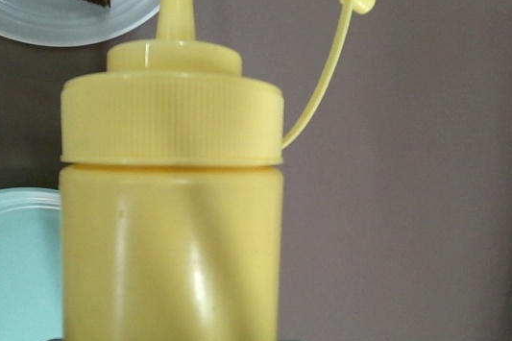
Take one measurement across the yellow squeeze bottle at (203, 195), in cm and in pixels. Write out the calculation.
Real span ≈ 5.3 cm
Edges: (66, 168), (280, 211)
Span in the image = √((280 - 66)² + (211 - 168)²) = 218 px
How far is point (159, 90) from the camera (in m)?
0.08
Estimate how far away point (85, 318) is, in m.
0.09
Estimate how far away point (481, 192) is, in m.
0.38
